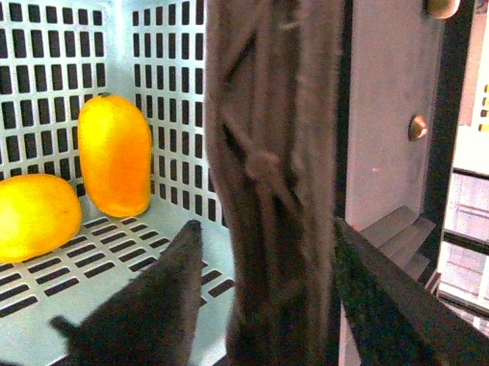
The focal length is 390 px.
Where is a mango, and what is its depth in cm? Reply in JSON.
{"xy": [115, 156], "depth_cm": 31.7}
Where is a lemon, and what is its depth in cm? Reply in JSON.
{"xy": [18, 217], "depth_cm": 27.4}
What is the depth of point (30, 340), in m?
0.23
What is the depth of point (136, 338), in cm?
7.5
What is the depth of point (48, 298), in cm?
26.5
